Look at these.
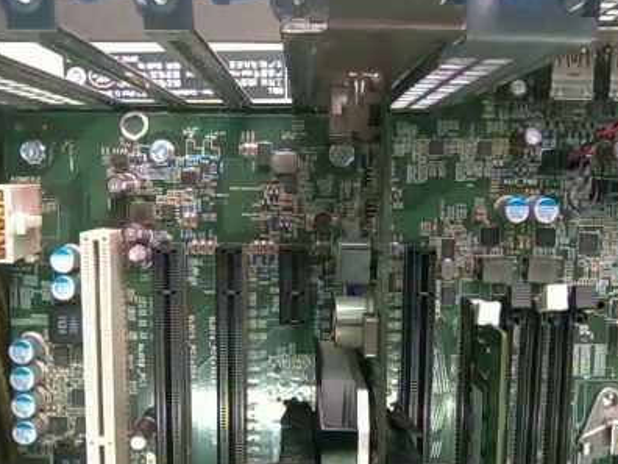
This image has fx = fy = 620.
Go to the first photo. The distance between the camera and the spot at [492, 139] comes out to 19.9 centimetres.
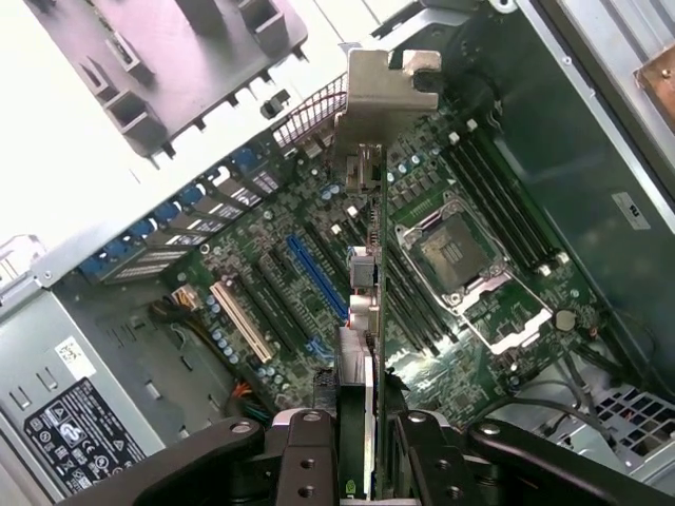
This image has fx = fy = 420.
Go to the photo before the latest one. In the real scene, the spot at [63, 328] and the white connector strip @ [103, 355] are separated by 1.8 centimetres, point to point.
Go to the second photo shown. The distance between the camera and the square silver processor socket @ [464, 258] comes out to 38.8 centimetres.
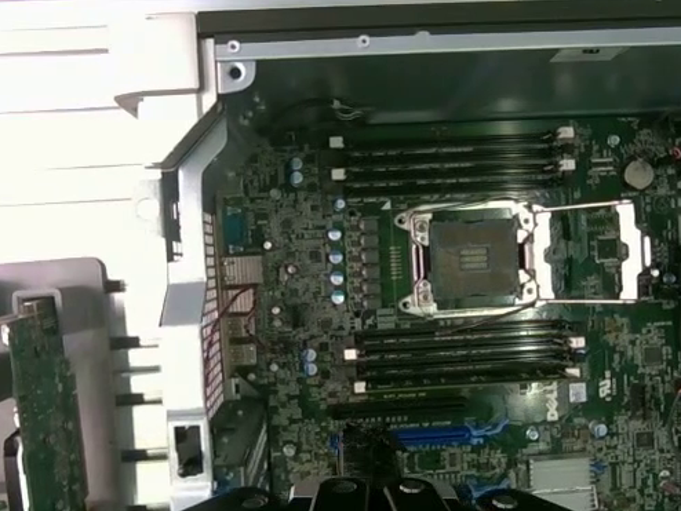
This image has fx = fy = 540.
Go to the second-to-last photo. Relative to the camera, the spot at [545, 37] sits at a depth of 24.0 centimetres.
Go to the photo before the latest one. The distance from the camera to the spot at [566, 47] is 24.0 centimetres.
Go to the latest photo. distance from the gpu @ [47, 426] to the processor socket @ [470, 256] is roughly 28.0 centimetres
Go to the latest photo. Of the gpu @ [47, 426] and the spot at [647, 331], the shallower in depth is the gpu @ [47, 426].
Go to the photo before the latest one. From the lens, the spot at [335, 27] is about 40.6 centimetres away.
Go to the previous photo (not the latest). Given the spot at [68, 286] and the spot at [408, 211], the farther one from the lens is the spot at [408, 211].
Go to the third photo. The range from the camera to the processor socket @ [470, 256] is 35.9 centimetres.
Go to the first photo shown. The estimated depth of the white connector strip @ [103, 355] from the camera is 19.5 centimetres.
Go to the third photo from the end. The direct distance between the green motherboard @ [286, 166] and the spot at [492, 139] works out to 6.8 centimetres.
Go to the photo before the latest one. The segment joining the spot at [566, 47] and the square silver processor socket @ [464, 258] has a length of 19.4 centimetres.
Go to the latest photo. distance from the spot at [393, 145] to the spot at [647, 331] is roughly 21.3 centimetres
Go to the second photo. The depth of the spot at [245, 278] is 39.0 centimetres.
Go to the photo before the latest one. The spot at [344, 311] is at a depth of 38.6 centimetres.
